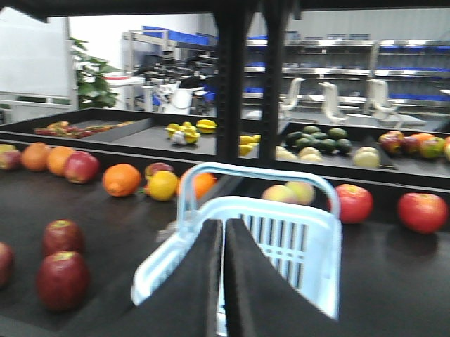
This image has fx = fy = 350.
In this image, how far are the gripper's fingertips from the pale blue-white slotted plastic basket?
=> 43.3 centimetres
